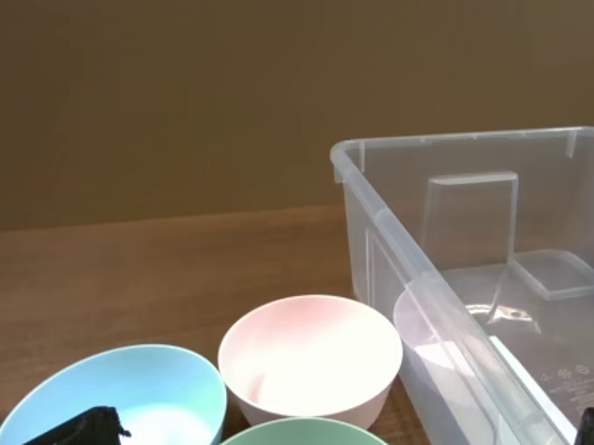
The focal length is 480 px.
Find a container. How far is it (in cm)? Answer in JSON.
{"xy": [585, 270], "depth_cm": 48.2}
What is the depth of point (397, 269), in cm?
25.5
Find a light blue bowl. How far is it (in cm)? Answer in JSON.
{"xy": [153, 380], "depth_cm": 31.3}
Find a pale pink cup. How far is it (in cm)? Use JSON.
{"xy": [310, 356], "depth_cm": 35.8}
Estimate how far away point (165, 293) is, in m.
0.45
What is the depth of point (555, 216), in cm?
48.7
